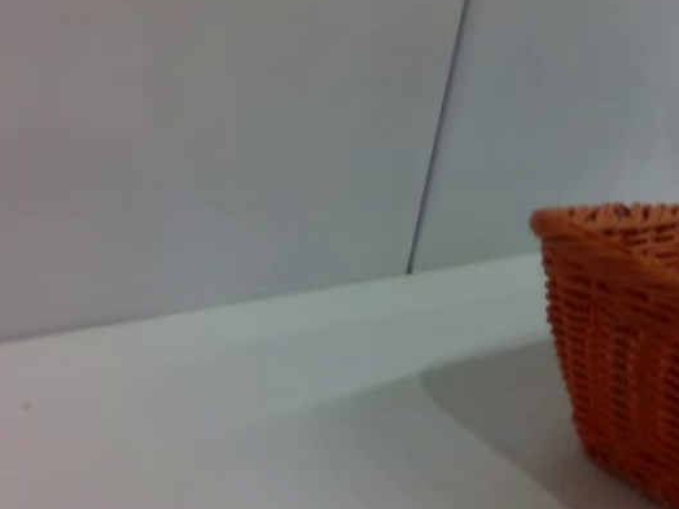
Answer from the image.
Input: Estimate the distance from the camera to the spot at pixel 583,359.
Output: 40.5 centimeters
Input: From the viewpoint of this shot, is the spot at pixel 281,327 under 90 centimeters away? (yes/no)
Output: yes
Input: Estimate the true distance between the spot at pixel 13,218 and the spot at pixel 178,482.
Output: 17.6 centimeters
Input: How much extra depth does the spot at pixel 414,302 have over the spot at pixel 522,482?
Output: 18.7 centimeters
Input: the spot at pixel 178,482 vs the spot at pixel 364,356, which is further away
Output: the spot at pixel 364,356
